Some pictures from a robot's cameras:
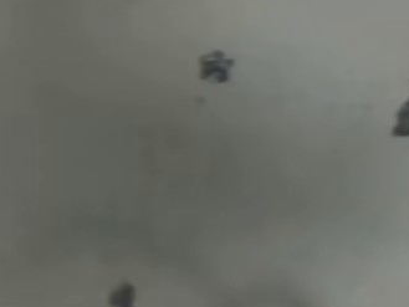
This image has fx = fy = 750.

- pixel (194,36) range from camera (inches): 9.1
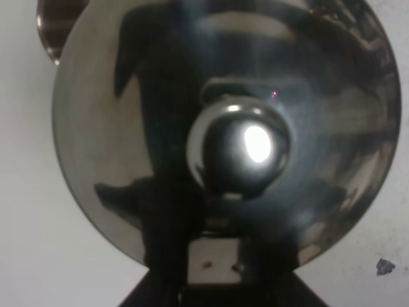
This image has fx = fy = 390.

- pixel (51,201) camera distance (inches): 12.5
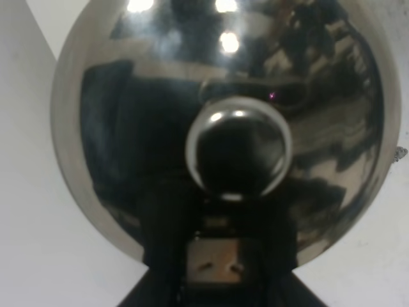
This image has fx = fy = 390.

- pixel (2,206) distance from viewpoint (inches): 12.9
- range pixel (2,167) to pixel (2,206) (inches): 1.3
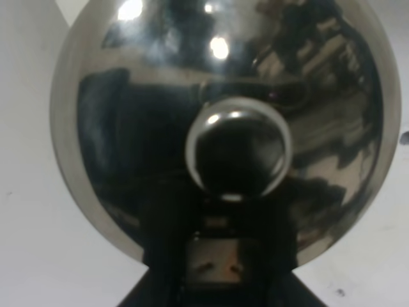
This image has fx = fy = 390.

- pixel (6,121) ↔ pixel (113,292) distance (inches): 8.0
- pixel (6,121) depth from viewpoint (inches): 13.1
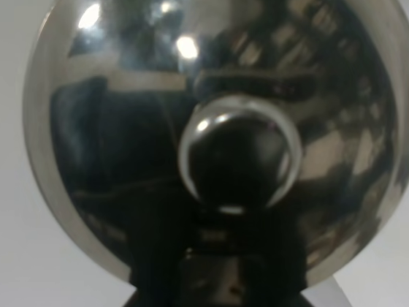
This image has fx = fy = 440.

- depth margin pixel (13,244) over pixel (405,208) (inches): 1.8
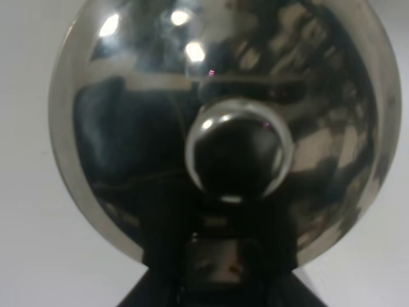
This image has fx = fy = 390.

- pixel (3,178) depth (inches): 11.6
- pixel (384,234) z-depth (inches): 11.3
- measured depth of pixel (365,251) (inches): 12.7
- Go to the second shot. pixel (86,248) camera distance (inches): 12.7
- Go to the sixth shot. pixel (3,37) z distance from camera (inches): 10.4
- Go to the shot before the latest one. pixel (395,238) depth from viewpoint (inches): 11.8
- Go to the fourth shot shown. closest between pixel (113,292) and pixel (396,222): pixel (396,222)
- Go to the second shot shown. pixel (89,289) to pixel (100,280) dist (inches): 0.7
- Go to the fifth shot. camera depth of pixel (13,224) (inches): 12.2
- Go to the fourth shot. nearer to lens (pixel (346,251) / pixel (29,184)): pixel (346,251)
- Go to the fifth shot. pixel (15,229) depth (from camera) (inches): 12.2
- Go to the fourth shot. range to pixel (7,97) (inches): 13.1
